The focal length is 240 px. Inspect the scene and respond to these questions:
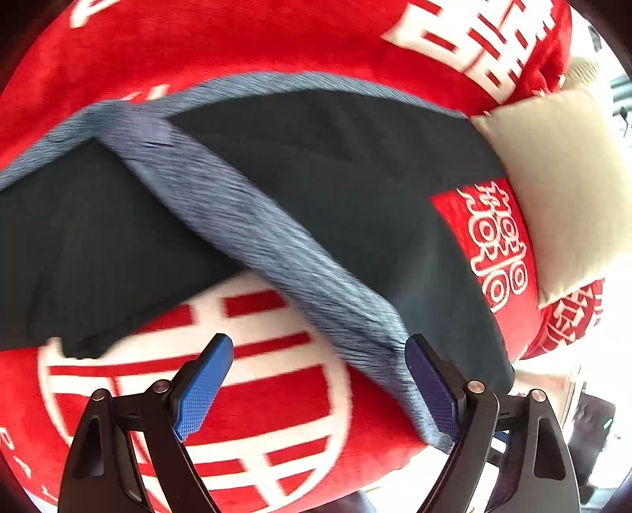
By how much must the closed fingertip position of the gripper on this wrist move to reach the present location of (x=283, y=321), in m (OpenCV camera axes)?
(-0.022, 0.000, 0.027)

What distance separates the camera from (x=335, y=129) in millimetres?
187

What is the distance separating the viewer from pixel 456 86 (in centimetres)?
25.9

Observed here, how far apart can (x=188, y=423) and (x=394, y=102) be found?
31.9cm

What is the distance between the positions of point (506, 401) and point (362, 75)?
1.067 feet

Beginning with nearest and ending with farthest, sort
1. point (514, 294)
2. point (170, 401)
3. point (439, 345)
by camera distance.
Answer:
point (170, 401) → point (439, 345) → point (514, 294)

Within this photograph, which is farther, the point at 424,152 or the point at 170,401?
the point at 424,152

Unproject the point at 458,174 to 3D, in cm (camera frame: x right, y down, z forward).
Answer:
(15.9, -10.5, 22.7)

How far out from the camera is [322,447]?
144mm

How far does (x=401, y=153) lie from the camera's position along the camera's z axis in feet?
0.667

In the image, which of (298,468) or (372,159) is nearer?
(298,468)

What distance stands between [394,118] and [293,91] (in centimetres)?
10.8

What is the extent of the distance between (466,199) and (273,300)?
0.224 m

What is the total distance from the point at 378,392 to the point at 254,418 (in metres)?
0.093

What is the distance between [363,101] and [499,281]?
246 mm

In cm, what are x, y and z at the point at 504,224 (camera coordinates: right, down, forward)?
(23.9, -5.6, 24.0)

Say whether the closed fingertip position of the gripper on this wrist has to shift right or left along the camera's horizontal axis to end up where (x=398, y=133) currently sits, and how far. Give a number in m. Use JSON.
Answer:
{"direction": "right", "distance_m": 0.083}

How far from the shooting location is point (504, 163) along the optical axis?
263 millimetres

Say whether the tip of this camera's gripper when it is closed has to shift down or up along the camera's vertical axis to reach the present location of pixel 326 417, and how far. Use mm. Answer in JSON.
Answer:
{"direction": "down", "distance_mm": 71}

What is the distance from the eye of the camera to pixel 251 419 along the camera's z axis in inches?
5.33

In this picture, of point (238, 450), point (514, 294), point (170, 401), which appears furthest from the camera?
point (514, 294)

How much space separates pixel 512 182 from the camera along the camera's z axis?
261 mm

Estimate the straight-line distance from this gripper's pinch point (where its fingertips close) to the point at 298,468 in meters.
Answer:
0.113

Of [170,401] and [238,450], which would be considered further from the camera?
[238,450]

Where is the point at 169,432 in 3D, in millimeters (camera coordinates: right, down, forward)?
(-43, 48, 50)

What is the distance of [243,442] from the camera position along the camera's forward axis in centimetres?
12.9

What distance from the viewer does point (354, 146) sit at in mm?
189
